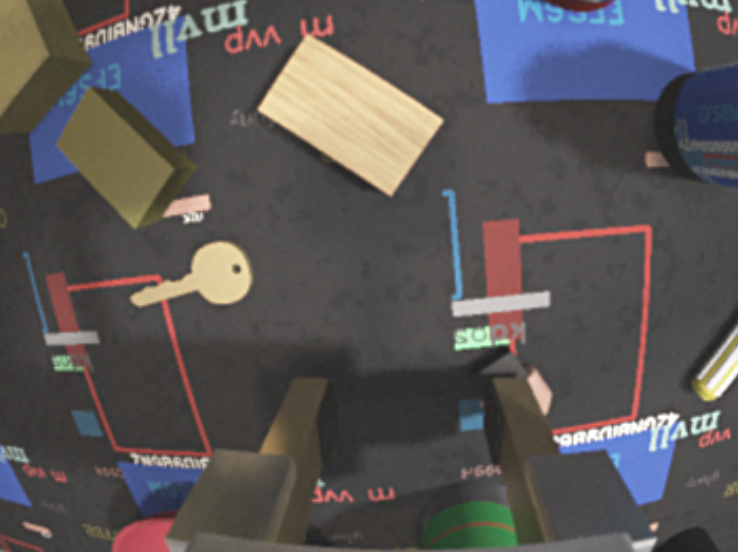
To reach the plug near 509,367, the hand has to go right.
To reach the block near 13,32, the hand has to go left.
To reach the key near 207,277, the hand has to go left.
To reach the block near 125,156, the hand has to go left.
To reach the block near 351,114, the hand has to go left.
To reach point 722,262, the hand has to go right.
